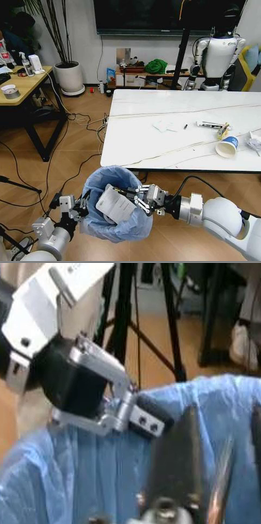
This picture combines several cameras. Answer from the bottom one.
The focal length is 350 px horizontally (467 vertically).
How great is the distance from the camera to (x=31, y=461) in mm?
235

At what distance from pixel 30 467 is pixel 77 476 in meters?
0.044

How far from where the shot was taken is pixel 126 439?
28.5cm

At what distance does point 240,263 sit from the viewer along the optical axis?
197.2 centimetres

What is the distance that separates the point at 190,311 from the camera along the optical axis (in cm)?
260.6

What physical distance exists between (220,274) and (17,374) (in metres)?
1.791

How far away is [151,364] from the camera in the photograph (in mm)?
2013

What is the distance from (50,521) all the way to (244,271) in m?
1.944

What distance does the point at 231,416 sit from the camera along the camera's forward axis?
26.9 centimetres

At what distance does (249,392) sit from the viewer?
263mm

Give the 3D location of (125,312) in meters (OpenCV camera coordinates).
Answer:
(-0.008, -0.149, 0.891)

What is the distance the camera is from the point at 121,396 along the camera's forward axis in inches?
10.73

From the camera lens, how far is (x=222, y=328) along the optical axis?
238.5 cm

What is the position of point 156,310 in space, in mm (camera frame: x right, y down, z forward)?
(204, -457, 2610)

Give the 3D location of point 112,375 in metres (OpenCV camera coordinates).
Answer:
(-0.012, -0.009, 0.269)
